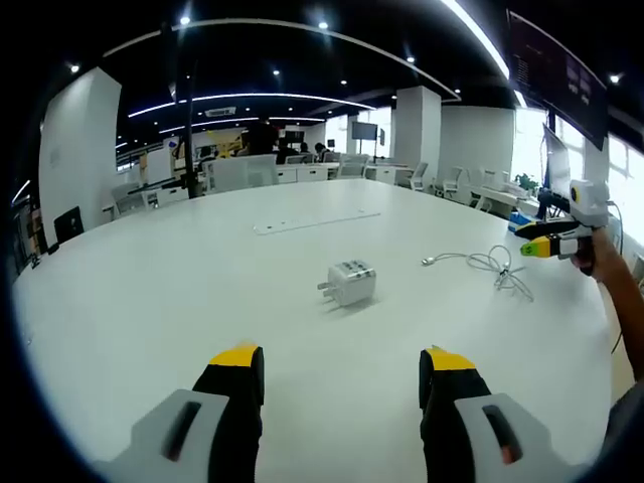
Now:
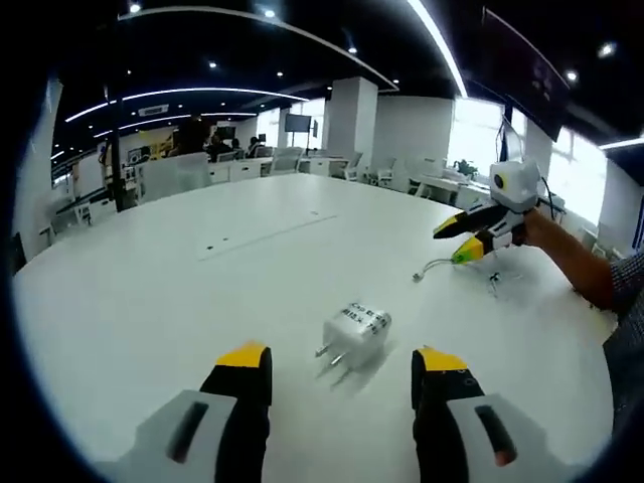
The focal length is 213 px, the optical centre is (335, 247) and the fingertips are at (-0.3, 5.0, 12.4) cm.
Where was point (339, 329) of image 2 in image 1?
[336, 273]
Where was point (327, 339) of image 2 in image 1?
[328, 281]
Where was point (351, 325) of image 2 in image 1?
[345, 272]
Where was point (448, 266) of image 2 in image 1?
[461, 260]
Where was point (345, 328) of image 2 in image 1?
[340, 273]
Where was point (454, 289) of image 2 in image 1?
[462, 280]
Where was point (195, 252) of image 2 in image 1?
[254, 230]
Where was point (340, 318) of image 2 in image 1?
[340, 267]
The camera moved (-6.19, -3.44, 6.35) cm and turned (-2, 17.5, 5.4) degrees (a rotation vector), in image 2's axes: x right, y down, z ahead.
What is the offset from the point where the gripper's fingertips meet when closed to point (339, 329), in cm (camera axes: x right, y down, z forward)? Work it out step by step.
In image 1: (336, 273)
Lens distortion: small
With the camera's turn undone = (336, 273) rotated by (2, -17.5, -5.4) degrees = (271, 269)
Parallax in x = 271 − 339 = -68 px
Pixels from centre = 271 − 335 = -64 px
Depth = (focal length × move right − pixels from centre × move ahead) ÷ parallax = (213 × (-6.19) − (-64) × 6.35) ÷ (-68) = (-1318.47 − (-406.4)) ÷ (-68) = -912.07 ÷ (-68) = 13.4 cm
Right of the camera ≈ 0.3 cm
Down from the camera ≈ 5.4 cm
Offset = (right, down, depth) − fingertips = (0.3, 5.4, 13.4) − (-0.3, 5.0, 12.4) = (0.6, 0.4, 1.0) cm
Between the fingers? maybe
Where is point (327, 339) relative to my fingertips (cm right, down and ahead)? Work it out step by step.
In image 1: (328, 281)
Lens distortion: small
With the camera's turn undone = (328, 281) rotated by (2, -17.5, -5.4) degrees = (264, 279)
Parallax in x = 264 − 327 = -63 px
Pixels from centre = 264 − 335 = -71 px
Depth = (focal length × move right − pixels from centre × move ahead) ÷ parallax = (213 × (-6.19) − (-71) × 6.35) ÷ (-63) = (-1318.47 − (-450.85)) ÷ (-63) = -867.62 ÷ (-63) = 13.8 cm
Right of the camera ≈ -0.6 cm
Down from the camera ≈ 6.4 cm
Offset = (right, down, depth) − fingertips = (-0.6, 6.4, 13.8) − (-0.3, 5.0, 12.4) = (-0.3, 1.4, 1.4) cm
Between the fingers? maybe
